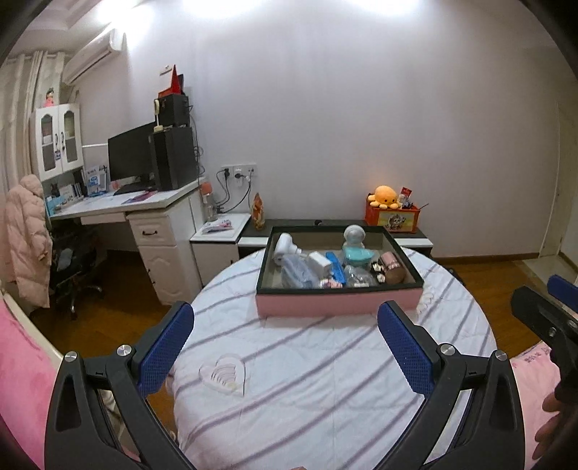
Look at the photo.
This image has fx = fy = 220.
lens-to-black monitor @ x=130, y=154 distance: 124.8 cm
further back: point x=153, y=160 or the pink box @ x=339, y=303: Point x=153, y=160
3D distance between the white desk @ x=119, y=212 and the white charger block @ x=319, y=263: 120.2 cm
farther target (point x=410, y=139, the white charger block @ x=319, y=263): Point x=410, y=139
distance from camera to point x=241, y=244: 125.2 cm
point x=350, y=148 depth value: 130.7 cm
